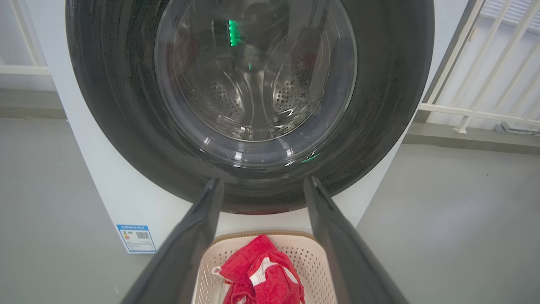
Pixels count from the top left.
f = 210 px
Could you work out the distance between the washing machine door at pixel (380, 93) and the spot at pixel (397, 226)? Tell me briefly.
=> Estimated: 61.3 cm.
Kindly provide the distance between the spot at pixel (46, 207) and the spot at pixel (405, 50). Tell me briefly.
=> Close to 100.9 cm.
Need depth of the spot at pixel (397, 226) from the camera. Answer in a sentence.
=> It's roughly 71.3 cm from the lens.
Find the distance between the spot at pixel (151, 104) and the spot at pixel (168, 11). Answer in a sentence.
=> The distance is about 13.2 cm.
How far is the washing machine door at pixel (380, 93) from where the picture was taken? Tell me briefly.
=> About 30.6 cm from the camera.
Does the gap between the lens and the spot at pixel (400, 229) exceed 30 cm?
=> Yes.
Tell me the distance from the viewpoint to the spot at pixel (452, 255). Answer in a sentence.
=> It's 63.0 cm away.
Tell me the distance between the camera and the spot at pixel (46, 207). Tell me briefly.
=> 62.4 cm from the camera.
